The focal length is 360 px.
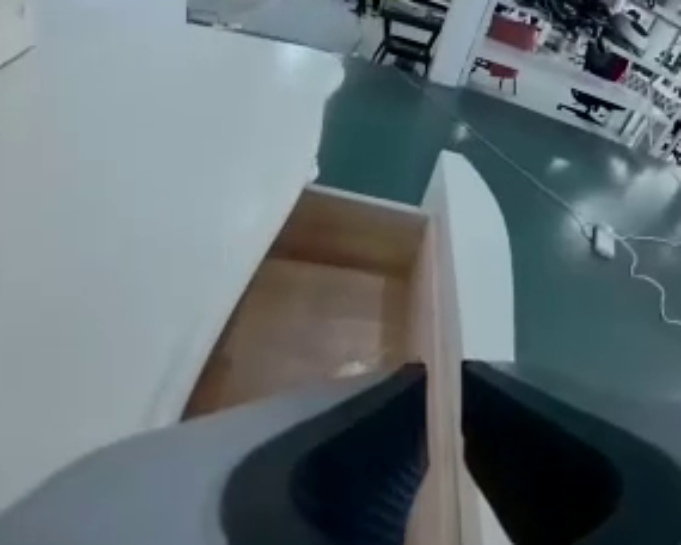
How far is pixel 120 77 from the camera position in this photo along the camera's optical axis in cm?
26.9

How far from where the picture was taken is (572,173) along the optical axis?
195.4 cm

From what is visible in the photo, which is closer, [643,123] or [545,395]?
[545,395]

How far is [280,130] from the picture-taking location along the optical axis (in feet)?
0.866

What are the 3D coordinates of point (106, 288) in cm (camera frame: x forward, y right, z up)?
(16.7, -11.0, -1.1)

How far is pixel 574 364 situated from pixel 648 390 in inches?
13.24

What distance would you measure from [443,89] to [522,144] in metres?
0.810

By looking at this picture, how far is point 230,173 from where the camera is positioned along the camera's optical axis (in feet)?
0.743

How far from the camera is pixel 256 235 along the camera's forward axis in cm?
20.3

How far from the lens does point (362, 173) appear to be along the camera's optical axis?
1.655 meters

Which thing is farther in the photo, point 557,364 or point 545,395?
point 557,364

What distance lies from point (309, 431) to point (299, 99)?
0.935 ft

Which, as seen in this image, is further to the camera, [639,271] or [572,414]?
[639,271]

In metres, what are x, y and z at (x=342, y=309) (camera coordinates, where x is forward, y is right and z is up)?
(0.343, 0.002, -0.034)

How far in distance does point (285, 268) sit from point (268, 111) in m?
0.151

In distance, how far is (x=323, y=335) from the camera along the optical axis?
12.81 inches

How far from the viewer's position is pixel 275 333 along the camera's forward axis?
0.321 meters

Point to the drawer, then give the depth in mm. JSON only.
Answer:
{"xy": [304, 304], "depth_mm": 342}
